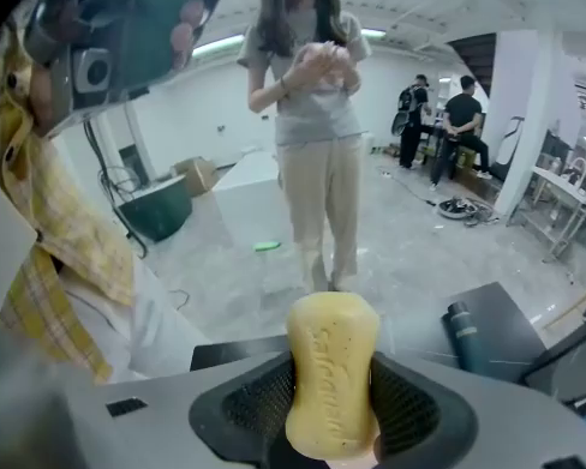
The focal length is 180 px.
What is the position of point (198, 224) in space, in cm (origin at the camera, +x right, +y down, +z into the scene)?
(-118.6, -14.2, 227.2)

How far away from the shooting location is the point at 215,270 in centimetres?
152.1

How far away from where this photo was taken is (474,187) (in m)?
2.055

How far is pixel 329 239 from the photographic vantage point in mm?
1642

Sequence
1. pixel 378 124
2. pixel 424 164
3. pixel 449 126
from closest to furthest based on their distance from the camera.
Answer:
pixel 449 126 → pixel 424 164 → pixel 378 124

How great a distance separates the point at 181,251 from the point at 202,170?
2080mm

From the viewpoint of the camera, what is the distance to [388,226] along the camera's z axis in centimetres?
170.3

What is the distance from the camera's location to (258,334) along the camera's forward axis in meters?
1.000

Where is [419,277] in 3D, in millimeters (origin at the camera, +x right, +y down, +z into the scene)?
(932, 301, 1109)

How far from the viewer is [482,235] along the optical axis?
4.372 ft

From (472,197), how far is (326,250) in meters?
2.639

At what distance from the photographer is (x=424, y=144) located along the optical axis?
10.850 feet

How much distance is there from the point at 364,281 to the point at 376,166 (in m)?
3.194

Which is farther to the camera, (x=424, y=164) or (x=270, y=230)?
(x=424, y=164)

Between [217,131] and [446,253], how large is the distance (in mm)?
5209

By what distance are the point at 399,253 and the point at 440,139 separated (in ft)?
8.466

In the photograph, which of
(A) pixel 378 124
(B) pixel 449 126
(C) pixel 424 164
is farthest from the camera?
(A) pixel 378 124

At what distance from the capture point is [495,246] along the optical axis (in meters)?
1.166

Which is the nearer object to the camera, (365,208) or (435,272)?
(435,272)

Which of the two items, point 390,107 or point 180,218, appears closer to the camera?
point 180,218

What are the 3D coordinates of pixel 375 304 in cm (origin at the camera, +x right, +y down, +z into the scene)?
(52.0, 44.3, 102.3)

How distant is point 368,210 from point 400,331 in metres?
2.027

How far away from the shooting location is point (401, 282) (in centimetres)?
111.4
